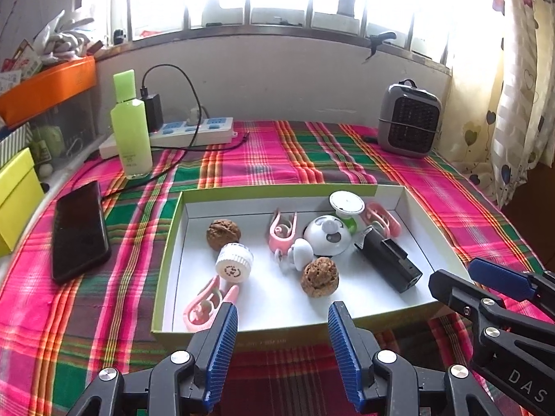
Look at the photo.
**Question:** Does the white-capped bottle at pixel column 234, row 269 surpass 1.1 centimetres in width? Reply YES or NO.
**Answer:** YES

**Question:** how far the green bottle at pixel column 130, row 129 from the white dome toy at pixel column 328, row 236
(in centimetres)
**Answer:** 28.1

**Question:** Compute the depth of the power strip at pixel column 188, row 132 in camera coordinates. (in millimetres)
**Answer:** 370

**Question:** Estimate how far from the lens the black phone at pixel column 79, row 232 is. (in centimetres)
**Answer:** 21.1

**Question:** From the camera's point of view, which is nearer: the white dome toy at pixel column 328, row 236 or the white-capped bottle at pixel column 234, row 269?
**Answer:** white-capped bottle

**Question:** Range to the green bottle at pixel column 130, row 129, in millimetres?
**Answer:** 261

